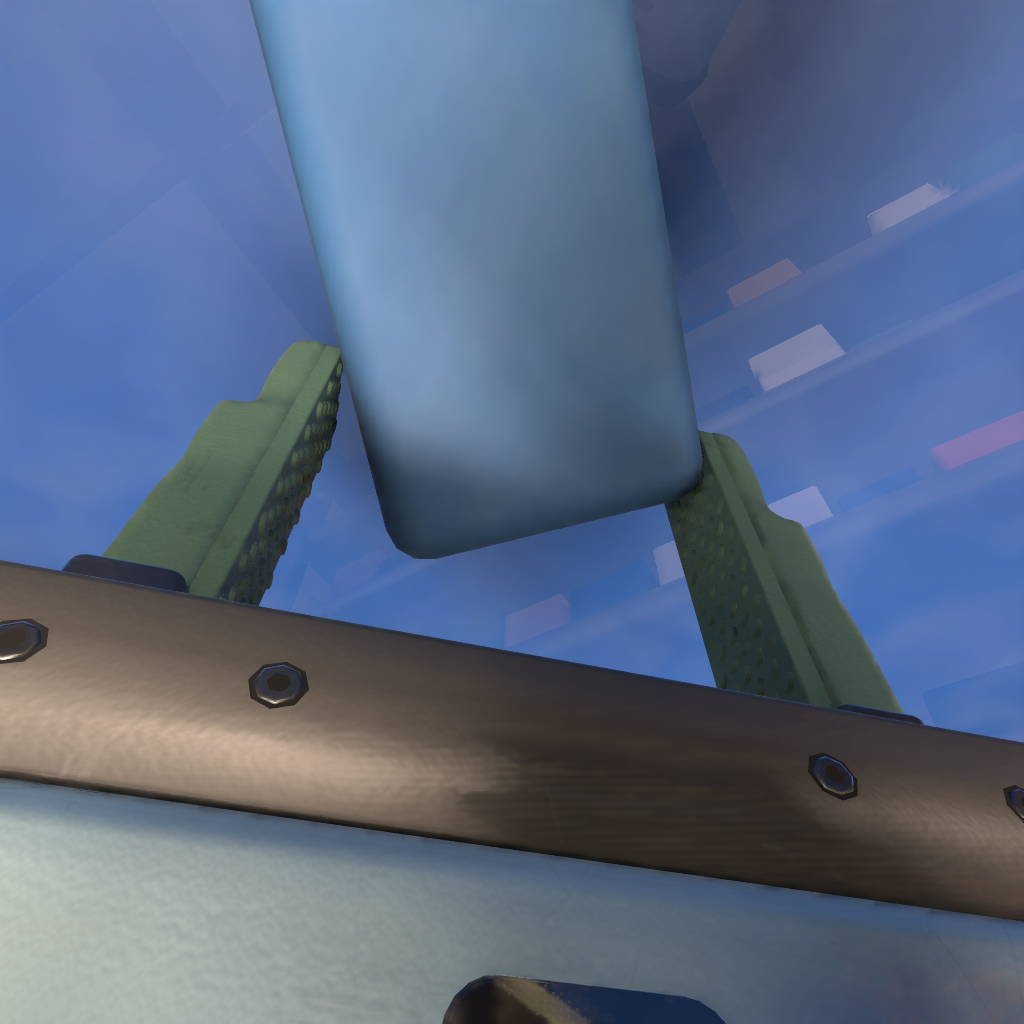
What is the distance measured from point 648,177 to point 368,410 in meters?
0.07

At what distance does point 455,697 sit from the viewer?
0.06m

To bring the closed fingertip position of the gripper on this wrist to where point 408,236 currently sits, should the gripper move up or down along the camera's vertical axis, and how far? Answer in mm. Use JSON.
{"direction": "up", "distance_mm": 30}

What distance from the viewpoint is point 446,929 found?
0.05 meters

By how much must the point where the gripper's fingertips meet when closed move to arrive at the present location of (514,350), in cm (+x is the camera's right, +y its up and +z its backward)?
(0.0, 1.1, 2.5)

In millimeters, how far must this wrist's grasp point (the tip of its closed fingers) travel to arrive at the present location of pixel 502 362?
26

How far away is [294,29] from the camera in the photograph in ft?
0.37

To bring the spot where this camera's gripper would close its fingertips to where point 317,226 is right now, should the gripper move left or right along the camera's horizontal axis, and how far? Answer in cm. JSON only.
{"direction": "left", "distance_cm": 3.4}

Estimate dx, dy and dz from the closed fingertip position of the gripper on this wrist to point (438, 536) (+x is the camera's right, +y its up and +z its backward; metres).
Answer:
(-0.014, -0.022, 0.020)

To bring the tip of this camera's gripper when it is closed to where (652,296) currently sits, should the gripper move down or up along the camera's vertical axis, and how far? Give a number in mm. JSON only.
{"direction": "up", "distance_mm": 22}

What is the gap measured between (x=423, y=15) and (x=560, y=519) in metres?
0.09

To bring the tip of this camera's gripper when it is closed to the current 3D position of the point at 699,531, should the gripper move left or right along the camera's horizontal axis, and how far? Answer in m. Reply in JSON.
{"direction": "right", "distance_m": 0.036}

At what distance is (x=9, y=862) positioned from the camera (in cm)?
4.3

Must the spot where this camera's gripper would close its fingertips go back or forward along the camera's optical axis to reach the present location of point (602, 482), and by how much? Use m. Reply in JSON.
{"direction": "back", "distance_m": 0.018}

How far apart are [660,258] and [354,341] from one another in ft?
0.19

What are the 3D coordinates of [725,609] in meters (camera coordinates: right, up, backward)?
(0.036, -0.016, -0.119)

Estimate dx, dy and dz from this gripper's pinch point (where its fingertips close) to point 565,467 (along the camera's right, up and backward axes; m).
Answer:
(0.009, -0.009, 0.019)

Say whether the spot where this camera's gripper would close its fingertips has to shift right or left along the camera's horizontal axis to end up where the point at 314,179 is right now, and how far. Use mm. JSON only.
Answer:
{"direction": "left", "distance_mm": 34}

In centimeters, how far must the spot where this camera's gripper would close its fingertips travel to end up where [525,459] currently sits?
2.2

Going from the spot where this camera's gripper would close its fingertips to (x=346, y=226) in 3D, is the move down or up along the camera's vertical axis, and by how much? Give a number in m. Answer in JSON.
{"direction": "up", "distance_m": 0.031}
